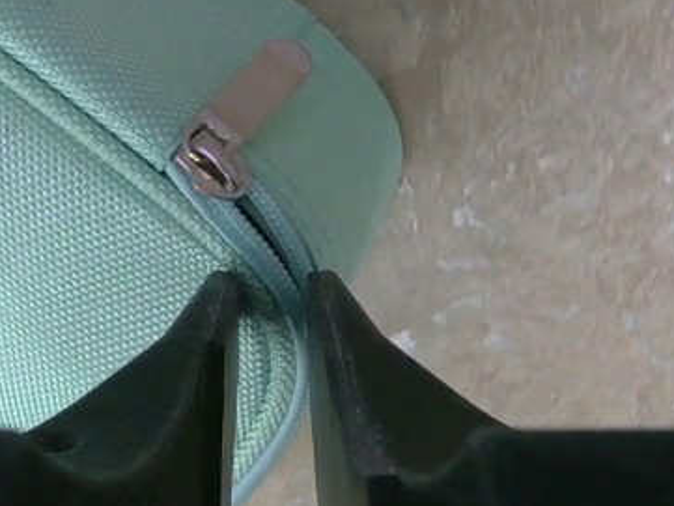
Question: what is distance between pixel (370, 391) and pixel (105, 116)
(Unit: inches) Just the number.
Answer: 2.9

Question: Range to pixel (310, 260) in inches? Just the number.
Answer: 5.7

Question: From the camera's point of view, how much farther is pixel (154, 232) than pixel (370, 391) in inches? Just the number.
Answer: 2.0

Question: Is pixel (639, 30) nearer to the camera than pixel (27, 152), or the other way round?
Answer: pixel (27, 152)

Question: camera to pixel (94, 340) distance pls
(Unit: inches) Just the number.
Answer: 6.1

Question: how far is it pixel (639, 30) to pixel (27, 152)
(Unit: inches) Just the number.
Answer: 5.6

